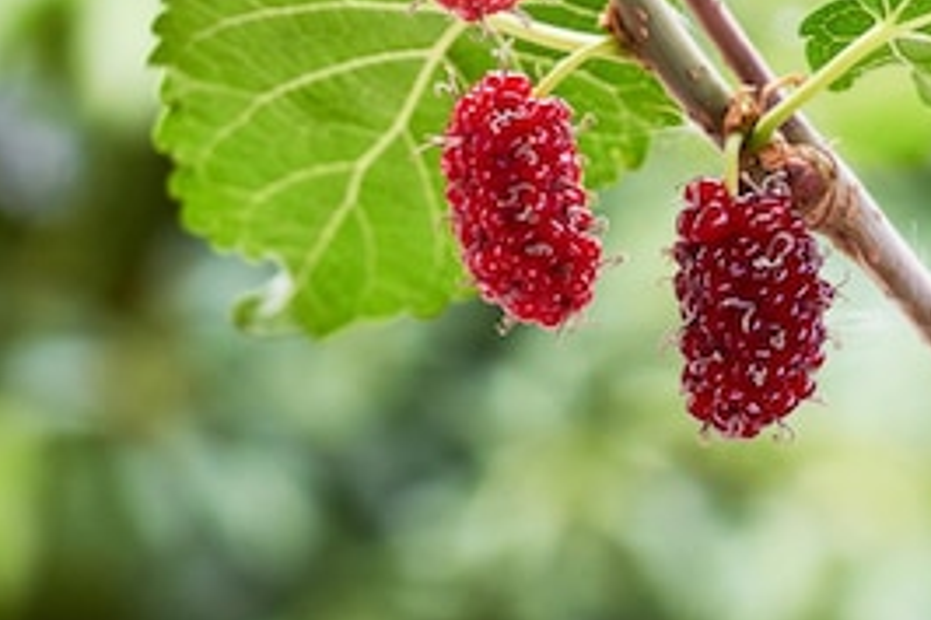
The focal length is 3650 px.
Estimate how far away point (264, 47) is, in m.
0.42
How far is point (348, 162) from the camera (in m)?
0.43
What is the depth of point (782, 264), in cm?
35.6
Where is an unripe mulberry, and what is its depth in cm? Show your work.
Location: (519, 201)
Edge pixels: (491, 75), (551, 324)
Size in the image = √((551 - 491)² + (324 - 75)²) = 256 px
Actual size ≈ 2.5 cm
Depth = focal length · actual size / size in the image = 3650 · 2.5 / 256 = 35.6 cm
